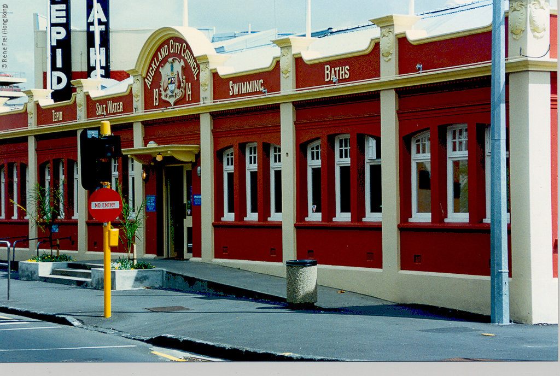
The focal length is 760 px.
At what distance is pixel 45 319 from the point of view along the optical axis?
1387 centimetres

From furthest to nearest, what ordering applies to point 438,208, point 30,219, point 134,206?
point 30,219 > point 134,206 > point 438,208

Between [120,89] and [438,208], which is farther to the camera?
[120,89]

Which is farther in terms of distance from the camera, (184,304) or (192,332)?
(184,304)

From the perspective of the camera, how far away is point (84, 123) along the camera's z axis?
2291cm

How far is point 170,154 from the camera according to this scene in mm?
19078

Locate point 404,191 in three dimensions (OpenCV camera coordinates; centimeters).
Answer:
(242, 6, 1487)

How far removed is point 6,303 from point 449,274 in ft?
29.0

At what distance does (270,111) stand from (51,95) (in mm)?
17122

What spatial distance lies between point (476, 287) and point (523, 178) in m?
2.10

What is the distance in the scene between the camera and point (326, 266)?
53.1 feet

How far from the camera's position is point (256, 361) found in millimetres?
9648

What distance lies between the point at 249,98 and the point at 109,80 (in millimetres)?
11888

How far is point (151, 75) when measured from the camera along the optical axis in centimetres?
2091

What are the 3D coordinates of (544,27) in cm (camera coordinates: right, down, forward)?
(436, -266, 1259)

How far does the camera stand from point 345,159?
16297 millimetres

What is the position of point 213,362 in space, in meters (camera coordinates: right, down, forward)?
(-0.84, 2.20, 9.62)

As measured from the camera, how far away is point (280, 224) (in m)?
17.3

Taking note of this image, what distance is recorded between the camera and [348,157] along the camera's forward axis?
53.4 ft

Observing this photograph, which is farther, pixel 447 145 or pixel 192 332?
pixel 447 145

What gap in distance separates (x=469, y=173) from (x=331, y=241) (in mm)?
3641

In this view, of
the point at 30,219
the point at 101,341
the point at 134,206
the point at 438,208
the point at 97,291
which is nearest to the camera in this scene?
the point at 101,341

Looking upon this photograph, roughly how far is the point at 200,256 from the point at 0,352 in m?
9.37
